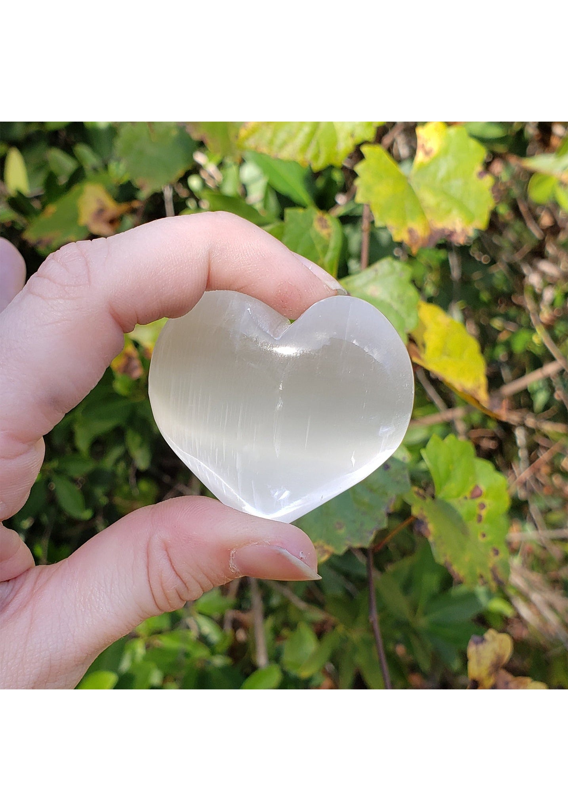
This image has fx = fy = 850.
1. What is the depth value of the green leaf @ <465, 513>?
29.0 cm or so.
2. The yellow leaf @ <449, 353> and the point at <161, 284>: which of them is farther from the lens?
The yellow leaf @ <449, 353>, it's more distant.
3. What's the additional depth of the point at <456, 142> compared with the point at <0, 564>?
Around 6.0 cm, I think.
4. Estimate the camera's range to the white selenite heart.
The white selenite heart sits about 22.4 cm away.
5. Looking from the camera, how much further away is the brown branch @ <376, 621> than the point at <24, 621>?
Something like 6.5 cm.
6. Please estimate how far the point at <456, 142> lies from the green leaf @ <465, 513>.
Approximately 12.7 cm.
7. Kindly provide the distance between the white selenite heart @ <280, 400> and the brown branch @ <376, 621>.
It's about 10.6 cm.
